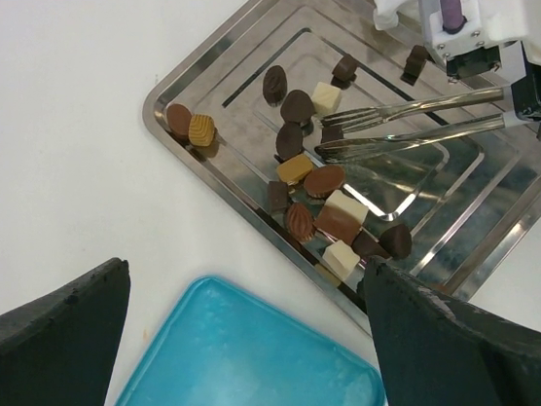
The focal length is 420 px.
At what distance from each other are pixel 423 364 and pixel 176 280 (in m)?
0.303

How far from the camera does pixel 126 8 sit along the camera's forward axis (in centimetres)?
47.6

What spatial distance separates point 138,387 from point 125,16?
1.288ft

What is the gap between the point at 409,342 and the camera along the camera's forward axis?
0.106 meters

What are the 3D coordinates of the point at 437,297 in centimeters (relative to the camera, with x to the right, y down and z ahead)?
(4.1, 2.3, 10.5)

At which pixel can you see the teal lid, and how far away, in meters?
(240, 387), 0.340 meters

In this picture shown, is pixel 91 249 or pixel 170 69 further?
pixel 170 69

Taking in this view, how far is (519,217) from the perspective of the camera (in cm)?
36.3

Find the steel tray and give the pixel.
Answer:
[425, 186]

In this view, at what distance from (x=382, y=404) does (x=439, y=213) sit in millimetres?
166

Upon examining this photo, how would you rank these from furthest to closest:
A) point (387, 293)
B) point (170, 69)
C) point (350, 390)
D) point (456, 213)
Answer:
point (170, 69) → point (456, 213) → point (350, 390) → point (387, 293)

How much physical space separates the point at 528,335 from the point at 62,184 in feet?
1.390

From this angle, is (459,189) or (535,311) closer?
(535,311)

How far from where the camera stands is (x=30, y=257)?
1.289 ft

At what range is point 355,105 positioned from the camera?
413mm

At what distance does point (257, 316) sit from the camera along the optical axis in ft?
1.169

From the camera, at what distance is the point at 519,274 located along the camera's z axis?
1.159ft

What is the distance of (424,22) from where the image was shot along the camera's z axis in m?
0.209

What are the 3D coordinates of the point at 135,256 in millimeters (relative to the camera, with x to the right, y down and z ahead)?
(-126, 50, 384)
